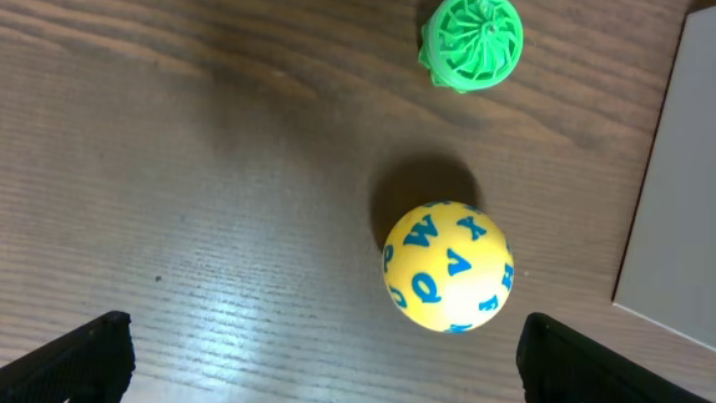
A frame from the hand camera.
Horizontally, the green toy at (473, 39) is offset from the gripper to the right.
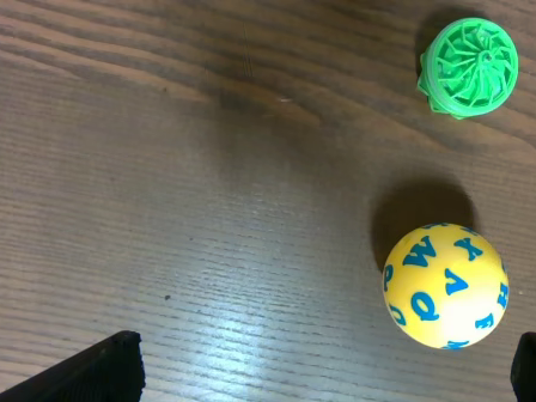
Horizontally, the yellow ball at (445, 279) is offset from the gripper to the right.
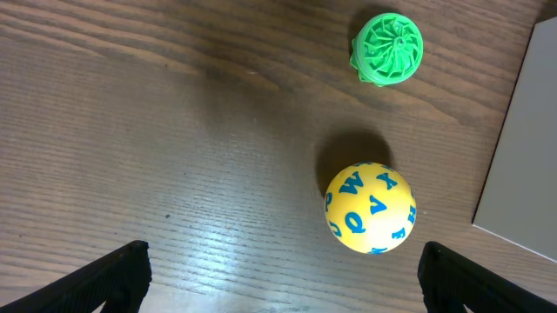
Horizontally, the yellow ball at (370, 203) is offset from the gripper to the right.
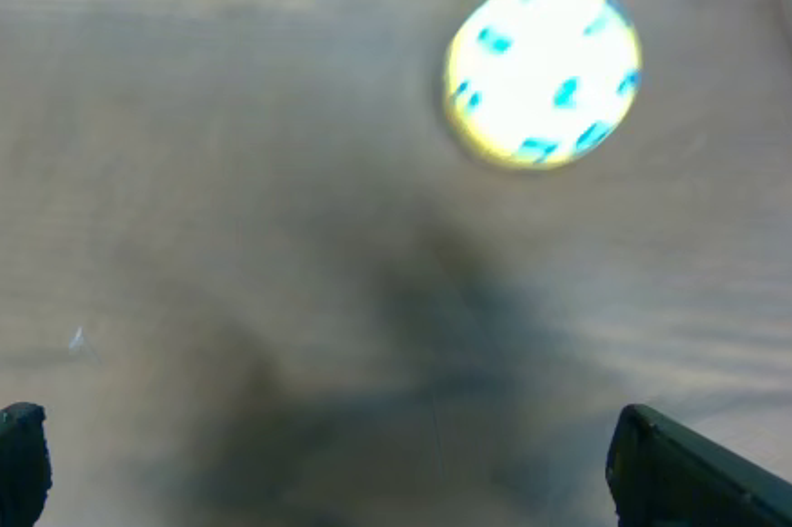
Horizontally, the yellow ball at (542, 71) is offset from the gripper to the right.
